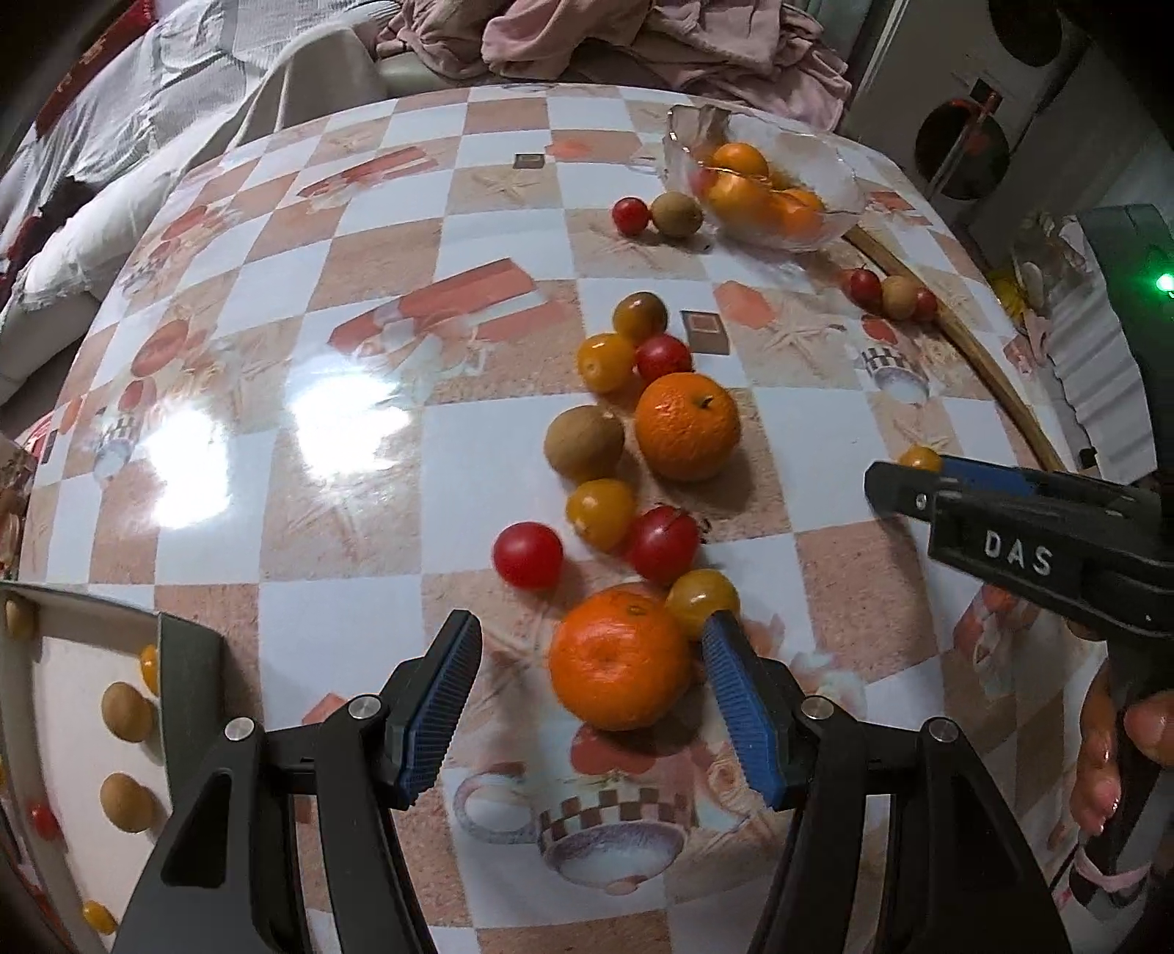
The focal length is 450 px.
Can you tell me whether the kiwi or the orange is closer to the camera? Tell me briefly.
the orange
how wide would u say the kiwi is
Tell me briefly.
Close to 2.5cm.
